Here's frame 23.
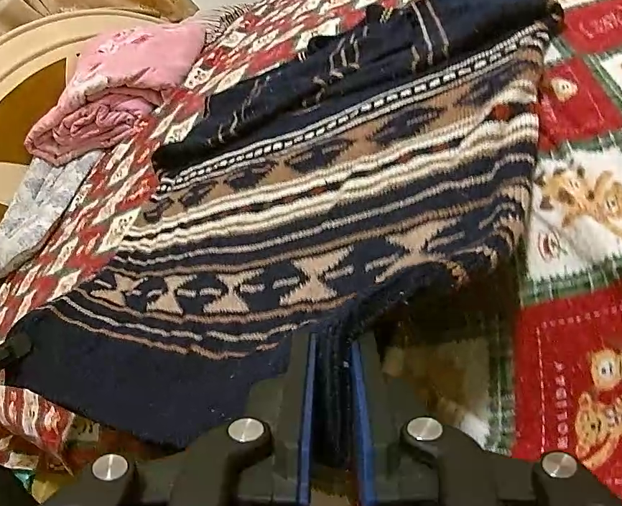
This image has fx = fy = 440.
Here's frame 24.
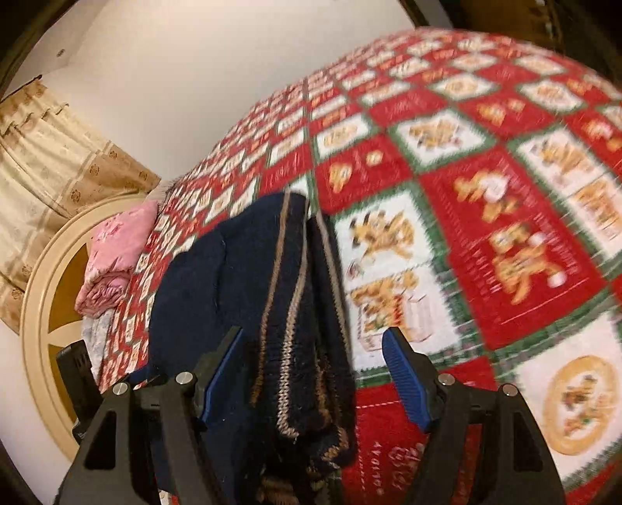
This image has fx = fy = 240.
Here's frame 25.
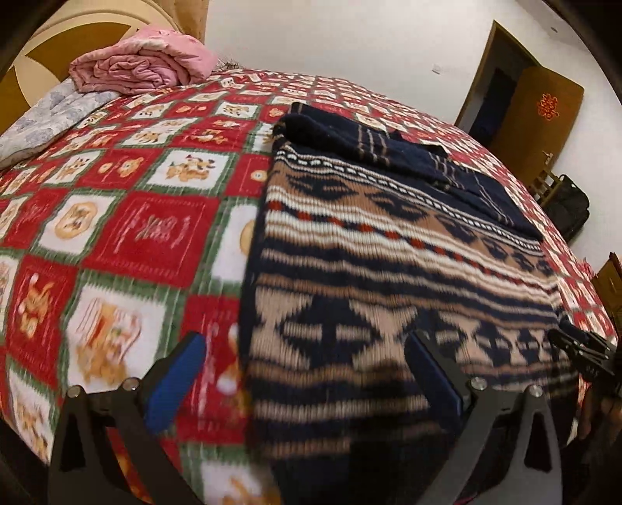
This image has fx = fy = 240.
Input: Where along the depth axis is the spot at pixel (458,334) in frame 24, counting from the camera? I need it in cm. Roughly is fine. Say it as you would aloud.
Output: Eleven centimetres.
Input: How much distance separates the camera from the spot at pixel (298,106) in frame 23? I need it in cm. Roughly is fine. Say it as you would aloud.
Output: Forty-eight centimetres.
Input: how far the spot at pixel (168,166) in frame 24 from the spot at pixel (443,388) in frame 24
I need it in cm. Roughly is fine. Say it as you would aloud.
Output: Two hundred fifteen centimetres.
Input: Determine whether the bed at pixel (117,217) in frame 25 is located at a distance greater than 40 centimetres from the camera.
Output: Nope.
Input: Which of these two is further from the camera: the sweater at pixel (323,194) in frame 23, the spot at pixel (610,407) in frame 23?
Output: The sweater at pixel (323,194) in frame 23.
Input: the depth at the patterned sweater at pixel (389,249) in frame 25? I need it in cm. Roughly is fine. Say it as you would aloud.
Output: Seventeen centimetres.
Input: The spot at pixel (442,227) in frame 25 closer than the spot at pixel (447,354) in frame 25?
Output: Nope.
